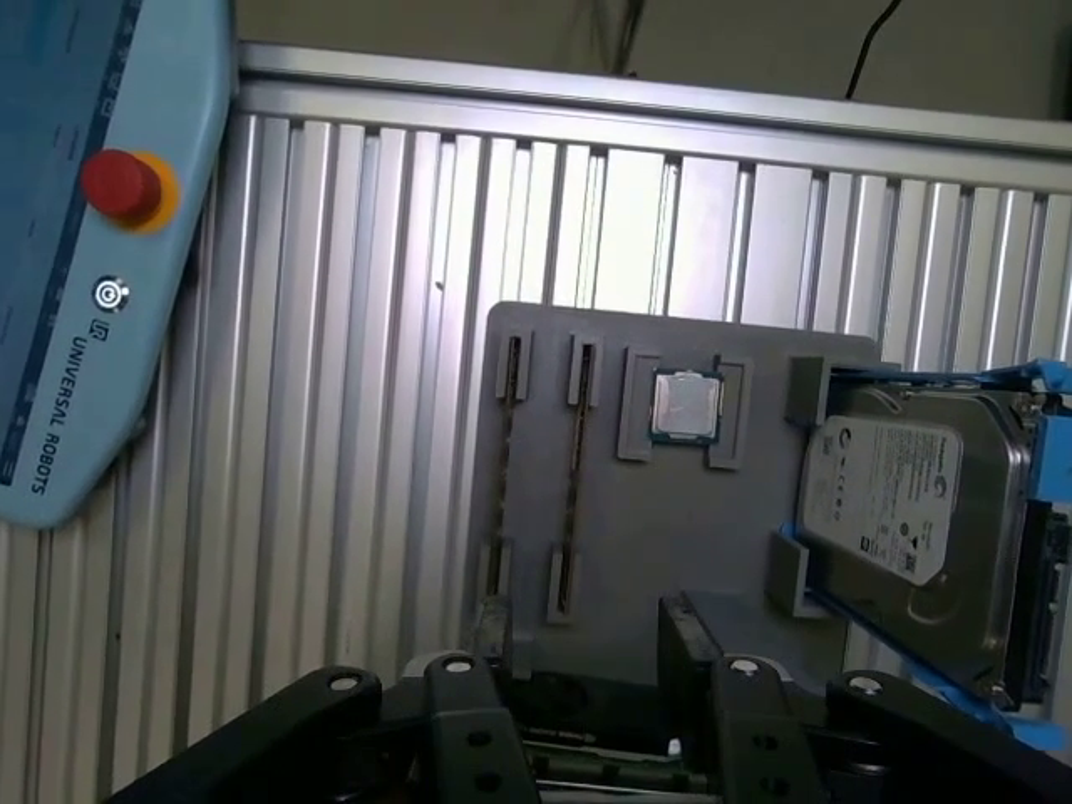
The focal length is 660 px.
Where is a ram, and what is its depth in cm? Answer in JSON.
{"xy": [575, 479], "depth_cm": 34.5}
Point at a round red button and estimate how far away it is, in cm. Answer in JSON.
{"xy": [121, 186], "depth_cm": 28.7}
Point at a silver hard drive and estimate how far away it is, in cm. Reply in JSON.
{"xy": [903, 486], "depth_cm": 25.6}
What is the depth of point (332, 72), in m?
0.34
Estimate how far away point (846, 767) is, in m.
0.10
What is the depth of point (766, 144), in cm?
34.6
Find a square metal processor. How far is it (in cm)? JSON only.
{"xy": [684, 409], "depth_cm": 33.5}
